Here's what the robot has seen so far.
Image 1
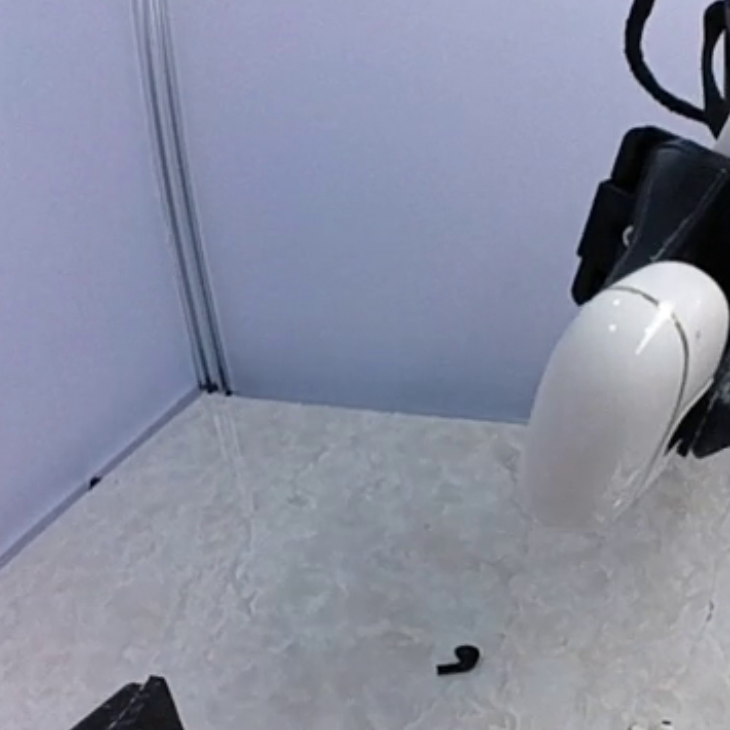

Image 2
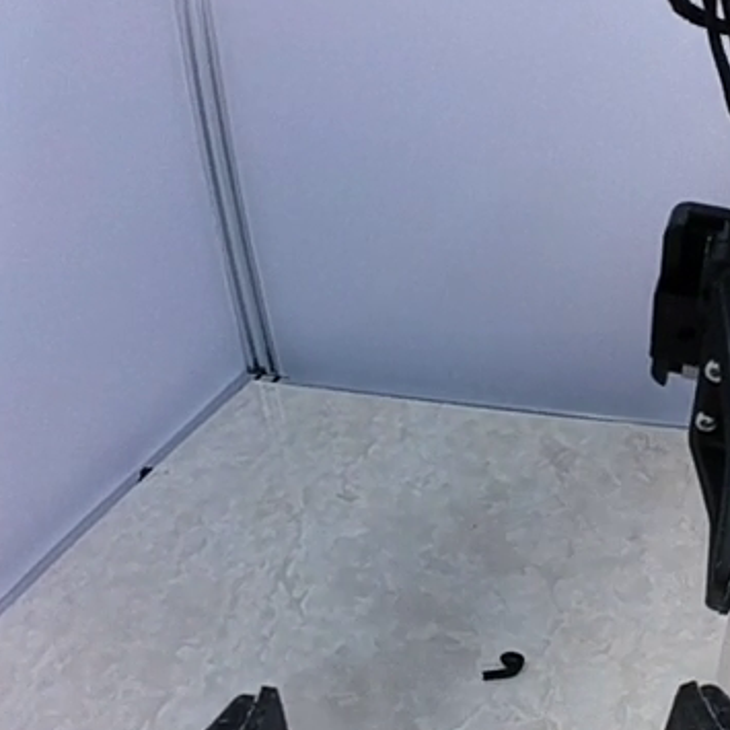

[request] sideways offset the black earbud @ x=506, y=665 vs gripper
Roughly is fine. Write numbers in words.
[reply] right by one inch
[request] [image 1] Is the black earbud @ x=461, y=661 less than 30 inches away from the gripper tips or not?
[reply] yes
